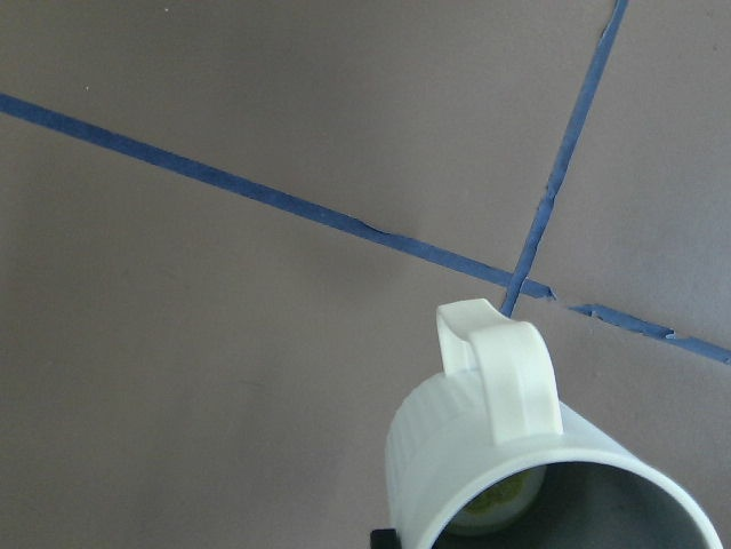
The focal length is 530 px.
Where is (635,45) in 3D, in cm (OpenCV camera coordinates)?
(17.1, -14.8, 33.6)

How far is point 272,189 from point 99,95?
0.351 feet

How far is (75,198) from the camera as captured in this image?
11.91 inches

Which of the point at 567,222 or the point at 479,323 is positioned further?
the point at 567,222

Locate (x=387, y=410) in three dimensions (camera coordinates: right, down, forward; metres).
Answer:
(0.014, 0.087, 0.350)

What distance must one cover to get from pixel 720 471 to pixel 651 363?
11.0 centimetres

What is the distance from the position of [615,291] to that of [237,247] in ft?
0.826

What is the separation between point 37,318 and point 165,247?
0.085 m

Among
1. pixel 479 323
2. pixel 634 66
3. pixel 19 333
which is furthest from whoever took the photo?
pixel 634 66

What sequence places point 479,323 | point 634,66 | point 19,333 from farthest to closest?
point 634,66, point 19,333, point 479,323

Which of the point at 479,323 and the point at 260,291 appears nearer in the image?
the point at 479,323

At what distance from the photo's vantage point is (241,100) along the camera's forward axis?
1.008ft

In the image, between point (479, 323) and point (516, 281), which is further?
point (516, 281)

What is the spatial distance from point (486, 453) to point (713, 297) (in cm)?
31.4

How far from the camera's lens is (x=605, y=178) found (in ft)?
1.140

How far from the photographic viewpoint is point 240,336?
12.93 inches

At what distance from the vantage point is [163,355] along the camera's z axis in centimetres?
32.3

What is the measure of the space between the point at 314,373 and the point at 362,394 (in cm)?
3.5

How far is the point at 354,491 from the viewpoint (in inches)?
14.02

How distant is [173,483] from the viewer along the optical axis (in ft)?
1.104

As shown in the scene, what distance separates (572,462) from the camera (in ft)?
0.623

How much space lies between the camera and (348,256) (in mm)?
331

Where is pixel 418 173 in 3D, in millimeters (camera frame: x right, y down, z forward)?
(32, -65, 329)
